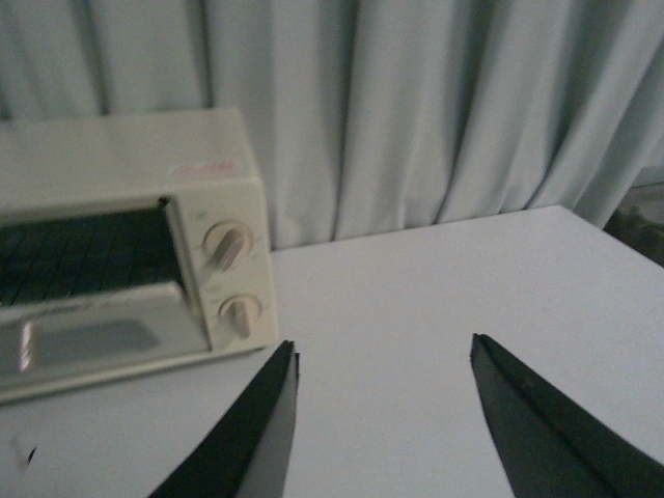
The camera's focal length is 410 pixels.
Seen from the camera, the point at (245,119) lies at a depth of 18.4 inches.
Of the point at (339,424) and the point at (341,90), nearest the camera position is the point at (339,424).
The point at (408,34) has a depth from the camera of 18.0 inches.
Going straight from the point at (417,97) to the point at (546,357) covers 13.3 inches.
Looking through the camera, the point at (265,149) is about 19.5 inches away.
The actual distance between the point at (408,34) and the point at (245,119) is close to 8.1 inches.
Measured from the camera, the point at (417,97) is 19.9 inches away.
The distance between the lens and the point at (546,357) is 17.6 inches.
